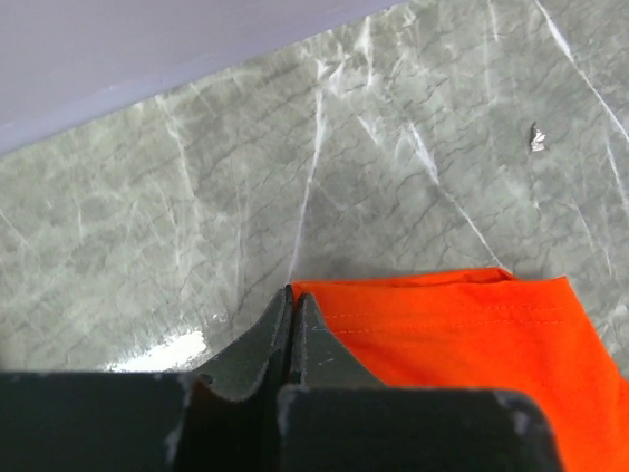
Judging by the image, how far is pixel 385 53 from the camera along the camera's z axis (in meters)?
0.215

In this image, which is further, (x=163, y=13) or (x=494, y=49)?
(x=494, y=49)

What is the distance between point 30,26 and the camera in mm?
194

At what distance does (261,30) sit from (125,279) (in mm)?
130

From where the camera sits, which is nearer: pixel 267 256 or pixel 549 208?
pixel 267 256

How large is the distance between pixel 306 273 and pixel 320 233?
0.019m

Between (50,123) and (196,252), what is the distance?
0.085m

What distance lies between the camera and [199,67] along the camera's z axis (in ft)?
0.661

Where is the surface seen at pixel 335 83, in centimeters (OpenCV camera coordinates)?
(1.0, -7.3, 21.0)

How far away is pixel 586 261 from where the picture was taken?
215mm

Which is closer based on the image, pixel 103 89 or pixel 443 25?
pixel 103 89

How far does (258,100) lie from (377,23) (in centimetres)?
7.2

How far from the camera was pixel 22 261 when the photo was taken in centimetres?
18.2

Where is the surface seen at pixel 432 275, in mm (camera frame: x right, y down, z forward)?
(55, 18, 204)

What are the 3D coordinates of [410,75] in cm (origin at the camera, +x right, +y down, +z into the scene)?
(4.7, -7.8, 21.5)

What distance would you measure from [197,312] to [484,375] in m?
0.135

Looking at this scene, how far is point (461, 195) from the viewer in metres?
0.211

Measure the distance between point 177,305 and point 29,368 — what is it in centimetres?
6.5

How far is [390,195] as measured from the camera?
0.206m

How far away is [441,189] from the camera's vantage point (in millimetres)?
210

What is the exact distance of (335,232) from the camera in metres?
0.200
